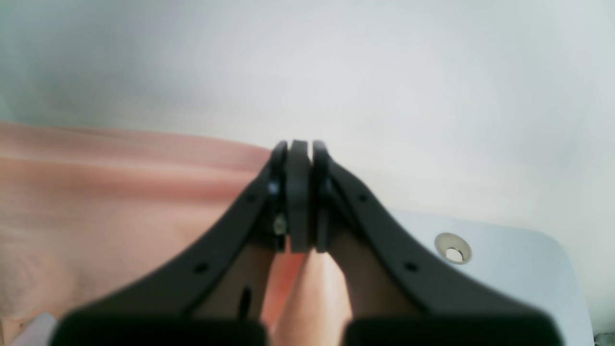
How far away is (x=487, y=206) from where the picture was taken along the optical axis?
0.652 metres

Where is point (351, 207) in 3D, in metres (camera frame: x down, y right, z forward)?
(0.010, 0.013, 0.079)

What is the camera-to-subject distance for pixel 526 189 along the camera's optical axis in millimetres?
613

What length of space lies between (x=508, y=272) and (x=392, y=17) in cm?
51.0

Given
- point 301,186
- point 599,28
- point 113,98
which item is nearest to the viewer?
point 301,186

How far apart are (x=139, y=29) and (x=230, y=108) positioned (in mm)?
231

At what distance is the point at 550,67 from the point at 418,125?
23.7 centimetres

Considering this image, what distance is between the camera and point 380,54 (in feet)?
1.621

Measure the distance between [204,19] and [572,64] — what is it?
67.8 centimetres

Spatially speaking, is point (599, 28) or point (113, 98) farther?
point (113, 98)

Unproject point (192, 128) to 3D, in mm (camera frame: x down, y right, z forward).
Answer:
(-114, -291, 657)

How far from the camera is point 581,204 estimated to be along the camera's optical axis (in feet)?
2.008

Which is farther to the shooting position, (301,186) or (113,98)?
(113,98)

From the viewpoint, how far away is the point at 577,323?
0.421 metres

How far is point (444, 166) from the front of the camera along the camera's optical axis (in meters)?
0.617

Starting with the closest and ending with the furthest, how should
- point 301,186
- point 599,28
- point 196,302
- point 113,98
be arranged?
point 196,302, point 301,186, point 599,28, point 113,98

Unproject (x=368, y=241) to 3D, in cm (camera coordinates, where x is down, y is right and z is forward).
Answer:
(1.7, 1.5, 6.7)

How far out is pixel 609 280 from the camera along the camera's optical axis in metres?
0.728

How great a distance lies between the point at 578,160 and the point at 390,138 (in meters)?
0.399

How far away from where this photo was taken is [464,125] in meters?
0.551

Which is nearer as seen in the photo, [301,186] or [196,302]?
[196,302]

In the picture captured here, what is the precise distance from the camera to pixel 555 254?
516 mm

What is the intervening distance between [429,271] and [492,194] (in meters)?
0.719
